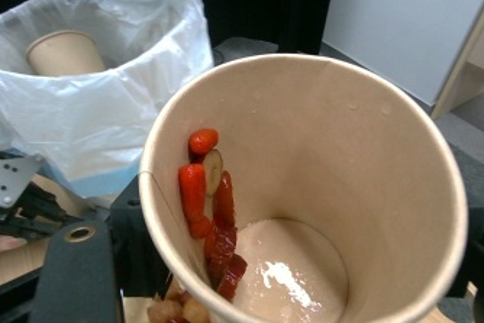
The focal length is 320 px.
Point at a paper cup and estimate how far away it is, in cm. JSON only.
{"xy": [349, 194], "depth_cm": 12.7}
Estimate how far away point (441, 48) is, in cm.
135.6
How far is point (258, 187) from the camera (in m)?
0.154
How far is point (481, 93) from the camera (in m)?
1.682
